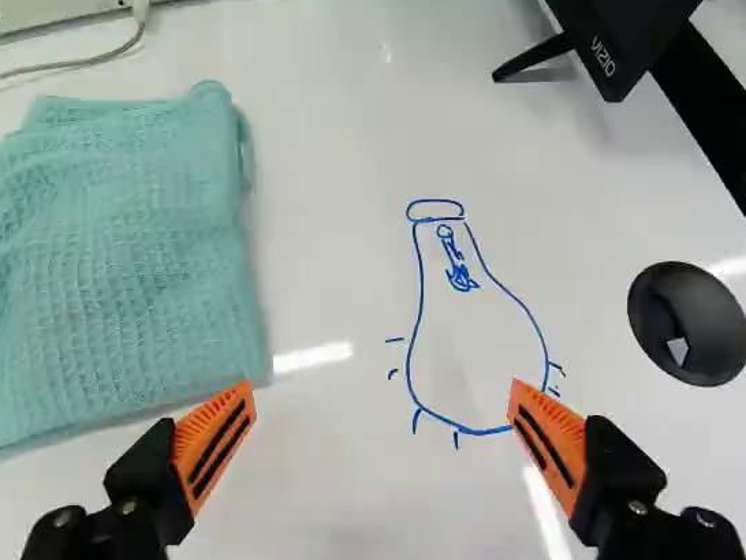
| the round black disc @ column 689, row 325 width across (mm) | 90 |
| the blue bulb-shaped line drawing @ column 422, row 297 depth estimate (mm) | 223 |
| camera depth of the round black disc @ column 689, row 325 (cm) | 22.2 |
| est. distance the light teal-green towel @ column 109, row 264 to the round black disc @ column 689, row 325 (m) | 0.377 |
